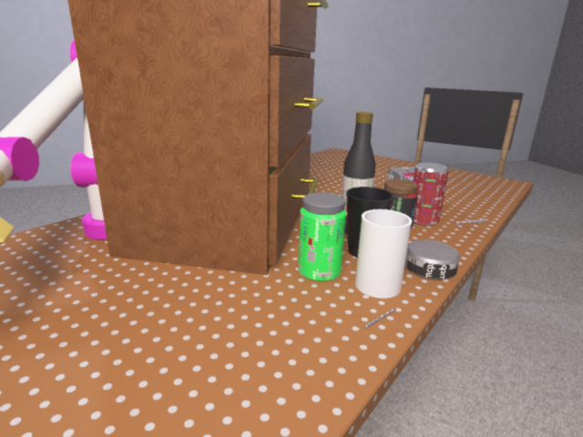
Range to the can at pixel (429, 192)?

About 790 mm

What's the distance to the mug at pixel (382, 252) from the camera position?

About 539 mm

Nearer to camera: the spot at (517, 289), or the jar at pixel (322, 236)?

The jar at pixel (322, 236)

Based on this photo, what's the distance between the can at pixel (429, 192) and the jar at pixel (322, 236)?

About 334 mm

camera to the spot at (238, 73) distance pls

About 510 mm

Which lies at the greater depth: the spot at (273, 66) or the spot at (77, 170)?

The spot at (77, 170)

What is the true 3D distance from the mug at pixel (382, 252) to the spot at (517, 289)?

About 1597 mm

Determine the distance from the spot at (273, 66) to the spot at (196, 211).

About 240 mm

